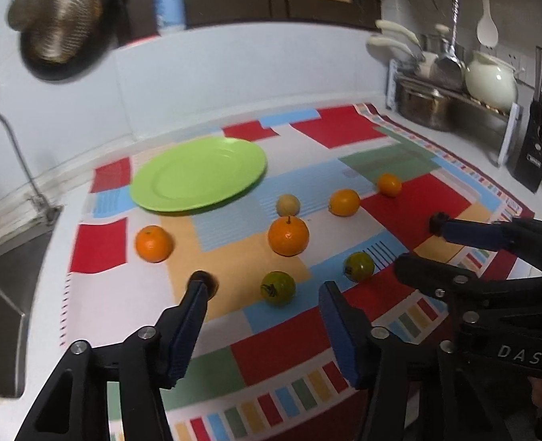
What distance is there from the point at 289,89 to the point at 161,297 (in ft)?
1.70

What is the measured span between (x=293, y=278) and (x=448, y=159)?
432 millimetres

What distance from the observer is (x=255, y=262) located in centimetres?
23.8

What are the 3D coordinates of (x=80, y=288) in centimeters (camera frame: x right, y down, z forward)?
(-21.1, 7.5, 20.5)

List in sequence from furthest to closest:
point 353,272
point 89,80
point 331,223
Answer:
point 89,80 > point 331,223 > point 353,272

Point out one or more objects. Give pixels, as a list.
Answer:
- white jar [491,80]
- knife block [537,152]

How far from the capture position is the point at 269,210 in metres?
0.30

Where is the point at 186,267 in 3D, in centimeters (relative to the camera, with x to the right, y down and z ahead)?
(-8.6, 4.8, 23.7)

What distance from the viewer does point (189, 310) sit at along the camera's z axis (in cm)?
9.1

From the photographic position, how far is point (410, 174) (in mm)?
355

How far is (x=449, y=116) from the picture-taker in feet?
1.64

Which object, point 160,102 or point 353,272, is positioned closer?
point 353,272

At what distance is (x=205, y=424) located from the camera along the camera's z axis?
0.406 feet

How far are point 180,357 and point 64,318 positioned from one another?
0.21 metres

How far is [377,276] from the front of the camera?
21.6 centimetres

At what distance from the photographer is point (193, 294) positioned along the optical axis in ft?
0.34

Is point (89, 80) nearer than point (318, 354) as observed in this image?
No

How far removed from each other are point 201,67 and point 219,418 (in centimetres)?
53.9
